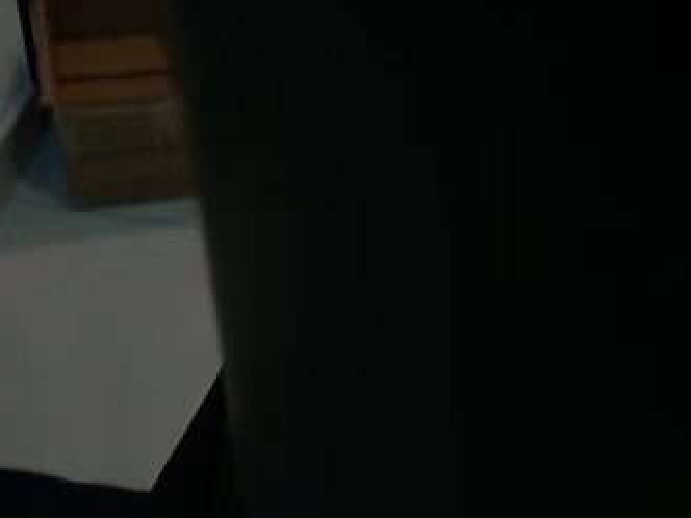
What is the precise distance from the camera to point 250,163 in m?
0.045

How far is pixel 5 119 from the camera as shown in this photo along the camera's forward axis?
44.58 inches

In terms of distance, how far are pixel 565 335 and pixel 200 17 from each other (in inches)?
0.99

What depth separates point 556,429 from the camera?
0.155ft

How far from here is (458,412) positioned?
0.159 feet

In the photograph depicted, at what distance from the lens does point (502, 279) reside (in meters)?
0.044

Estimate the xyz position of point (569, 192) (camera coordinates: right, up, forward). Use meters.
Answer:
(0.011, 0.003, 0.041)

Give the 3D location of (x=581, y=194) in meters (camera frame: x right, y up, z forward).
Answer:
(0.012, 0.003, 0.041)

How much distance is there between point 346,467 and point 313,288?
0.013 metres

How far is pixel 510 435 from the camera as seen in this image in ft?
0.159

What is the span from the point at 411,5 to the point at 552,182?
0.036ft

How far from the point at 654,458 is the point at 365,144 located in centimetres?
2.4

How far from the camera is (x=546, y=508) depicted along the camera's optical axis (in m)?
0.051

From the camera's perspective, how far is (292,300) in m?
0.049

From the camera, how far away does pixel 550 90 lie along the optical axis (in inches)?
1.57

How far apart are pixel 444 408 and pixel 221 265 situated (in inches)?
0.64

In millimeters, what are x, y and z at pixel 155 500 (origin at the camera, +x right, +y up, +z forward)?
(-18, -23, 80)
